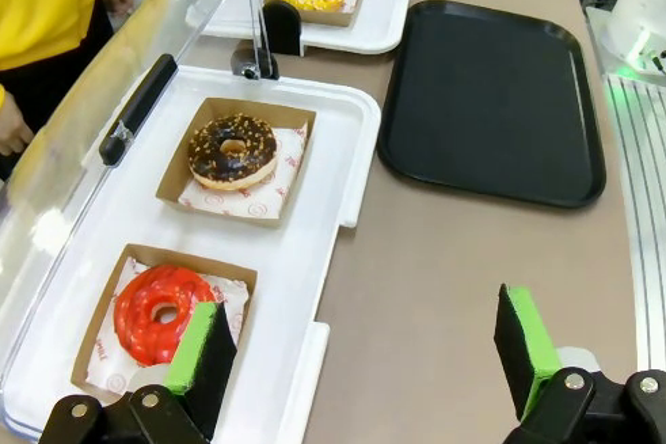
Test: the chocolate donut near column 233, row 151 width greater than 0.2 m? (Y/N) N
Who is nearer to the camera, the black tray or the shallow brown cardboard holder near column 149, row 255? Pretty sure it's the shallow brown cardboard holder.
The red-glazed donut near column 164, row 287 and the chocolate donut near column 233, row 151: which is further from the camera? The chocolate donut sits farther back.
